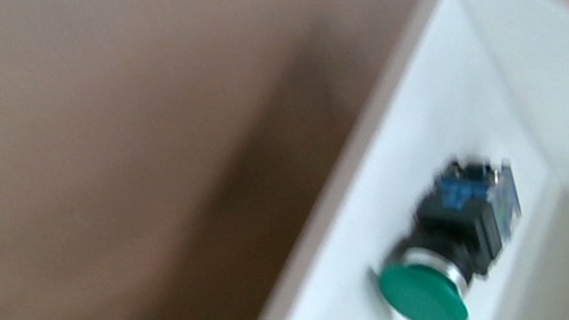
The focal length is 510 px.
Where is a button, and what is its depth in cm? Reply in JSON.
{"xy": [442, 255], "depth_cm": 23.4}
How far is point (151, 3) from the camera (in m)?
0.23
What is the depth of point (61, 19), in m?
0.21
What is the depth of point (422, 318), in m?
0.24
